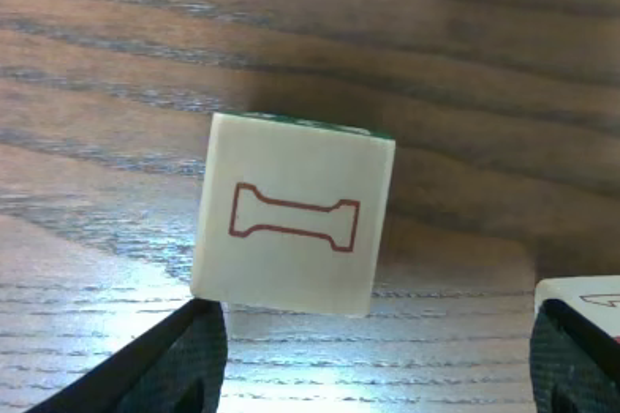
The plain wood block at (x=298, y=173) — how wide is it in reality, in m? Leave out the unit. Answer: 0.029
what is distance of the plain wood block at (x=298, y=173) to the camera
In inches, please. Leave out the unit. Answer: 3.2
